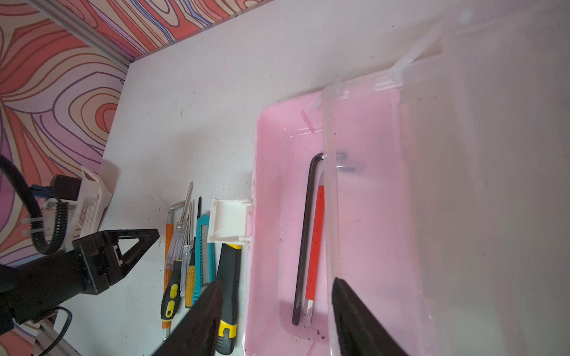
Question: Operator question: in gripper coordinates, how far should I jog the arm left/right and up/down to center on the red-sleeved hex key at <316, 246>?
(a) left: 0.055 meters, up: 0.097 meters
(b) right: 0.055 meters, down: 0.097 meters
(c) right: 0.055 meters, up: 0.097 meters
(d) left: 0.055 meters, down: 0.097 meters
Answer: b

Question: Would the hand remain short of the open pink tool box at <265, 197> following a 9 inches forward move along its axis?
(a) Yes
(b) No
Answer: b

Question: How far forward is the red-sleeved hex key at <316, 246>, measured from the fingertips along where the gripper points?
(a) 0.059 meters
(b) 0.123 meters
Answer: b

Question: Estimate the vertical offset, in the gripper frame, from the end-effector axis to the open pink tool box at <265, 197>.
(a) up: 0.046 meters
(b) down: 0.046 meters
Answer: b

